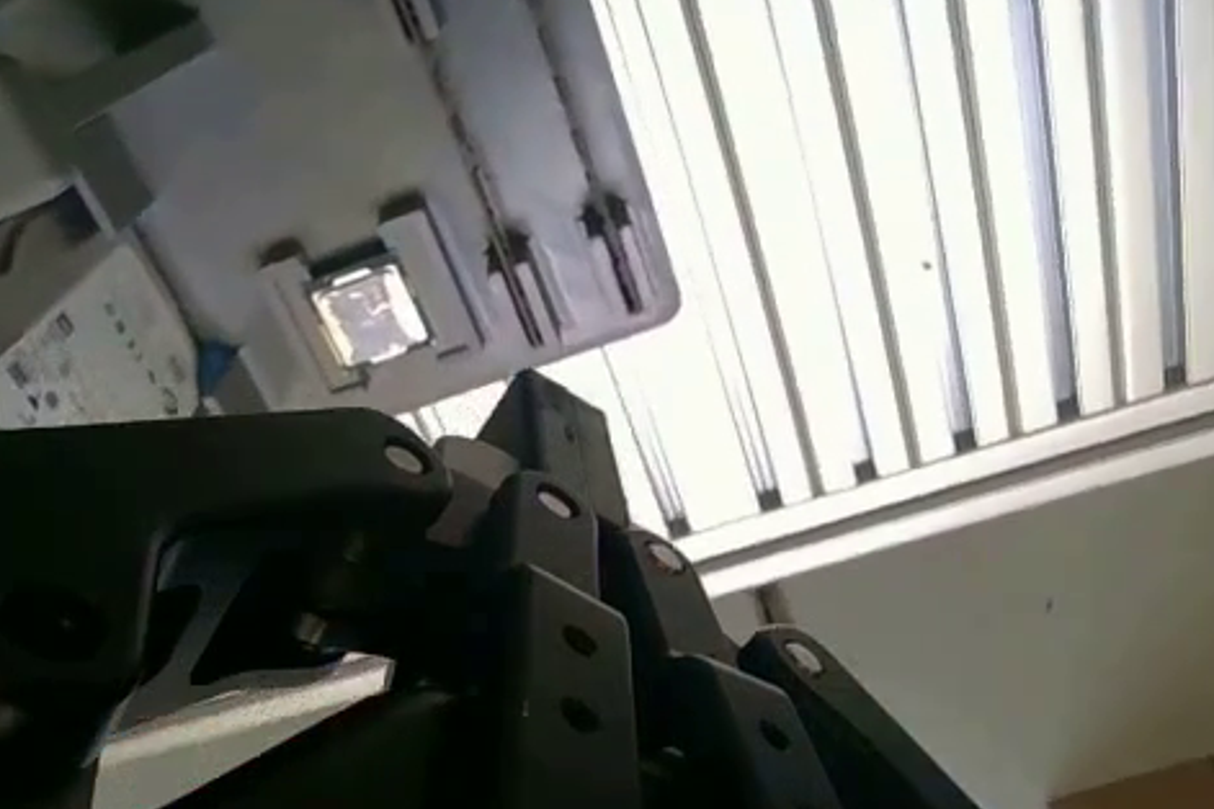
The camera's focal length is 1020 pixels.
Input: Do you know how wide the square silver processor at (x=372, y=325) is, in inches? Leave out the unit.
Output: 1.4
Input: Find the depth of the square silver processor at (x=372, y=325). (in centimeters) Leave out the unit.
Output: 35.9
